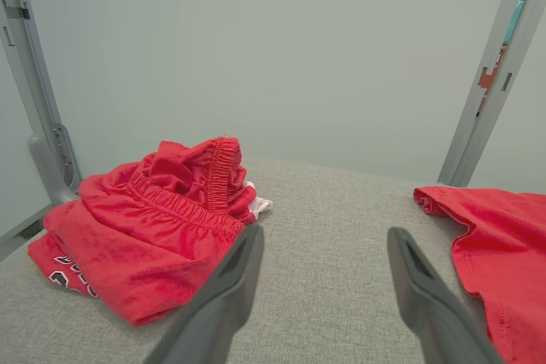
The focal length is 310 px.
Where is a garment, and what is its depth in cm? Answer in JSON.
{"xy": [133, 245], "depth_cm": 20.3}
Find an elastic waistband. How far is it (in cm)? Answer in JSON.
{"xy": [174, 203], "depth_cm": 23.5}
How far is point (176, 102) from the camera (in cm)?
71.3
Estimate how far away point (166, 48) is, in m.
0.65
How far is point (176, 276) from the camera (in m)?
0.19
